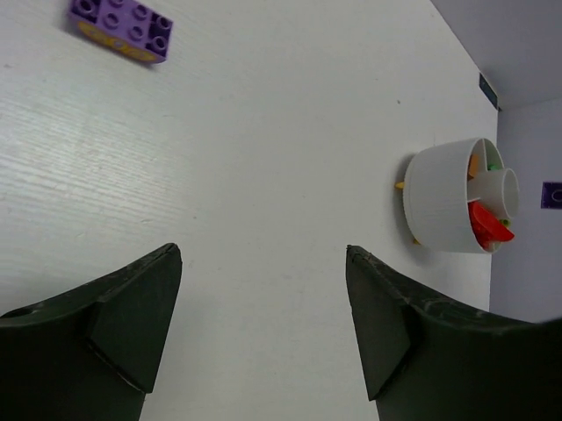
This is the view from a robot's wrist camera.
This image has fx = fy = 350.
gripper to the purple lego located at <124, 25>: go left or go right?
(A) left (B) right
A
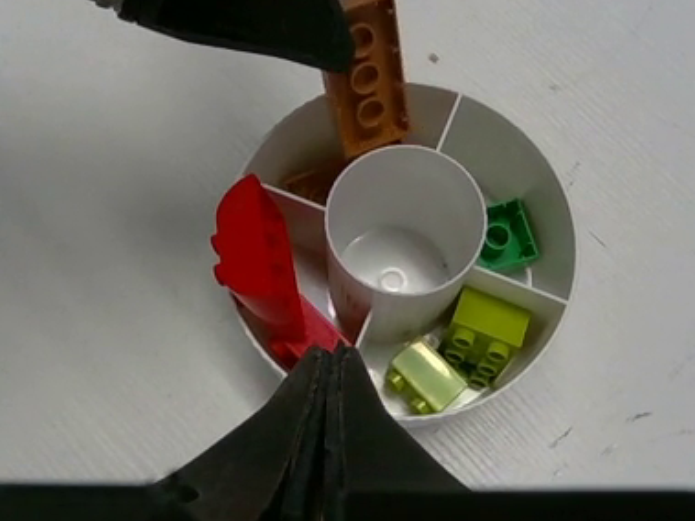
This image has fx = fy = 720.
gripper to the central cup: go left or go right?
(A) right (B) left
A
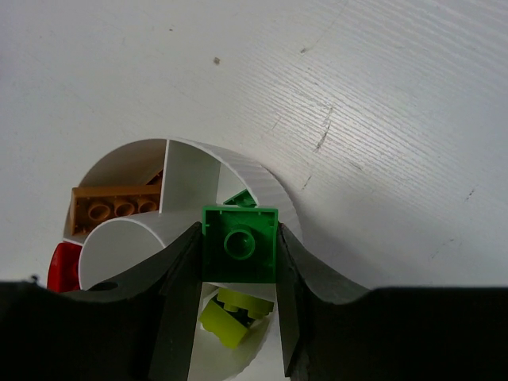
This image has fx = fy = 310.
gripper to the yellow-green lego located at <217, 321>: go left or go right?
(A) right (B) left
B
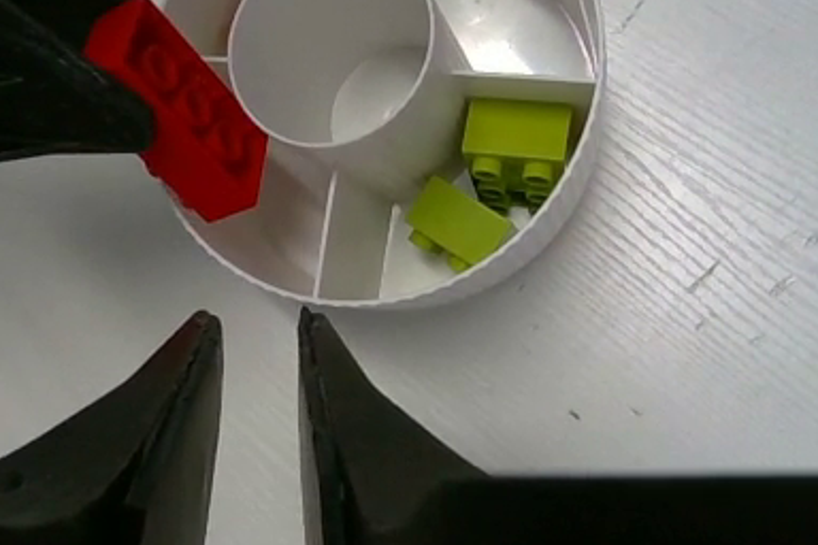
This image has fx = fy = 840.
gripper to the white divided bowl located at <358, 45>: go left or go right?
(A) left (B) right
B
